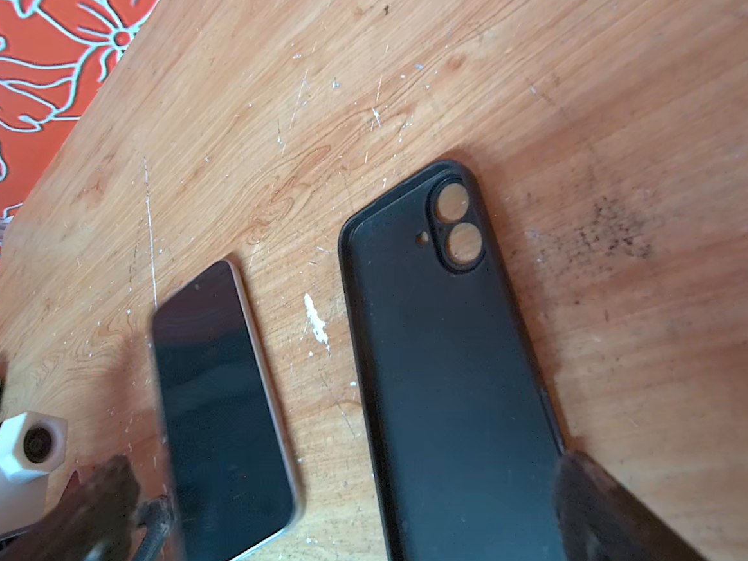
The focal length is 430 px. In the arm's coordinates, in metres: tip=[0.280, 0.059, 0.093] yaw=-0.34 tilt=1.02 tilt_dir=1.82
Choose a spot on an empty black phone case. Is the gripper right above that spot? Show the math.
Empty black phone case: pixel (453, 401)
Where the gripper would land: (498, 447)
Error right in the image ≈ -0.016 m
Error up in the image ≈ 0.012 m
Image right, in the arm's axes = (cos(yaw), sin(yaw)) = (cos(-0.34), sin(-0.34)) = (0.943, -0.333)
Image up, in the arm's axes = (-sin(yaw), cos(yaw)) = (0.333, 0.943)
Move = error right × image right + error up × image up = -0.016 × (0.943, -0.333) + 0.012 × (0.333, 0.943) = (-0.011, 0.017) m
New position = tip + move = (0.280, 0.059) + (-0.011, 0.017) = (0.269, 0.076) m
Distance to move = √((-0.011)² + 0.017²) = 0.02025 m
Lined up (within 0.02 m)? 0.02025 ≥ 0.02, so no
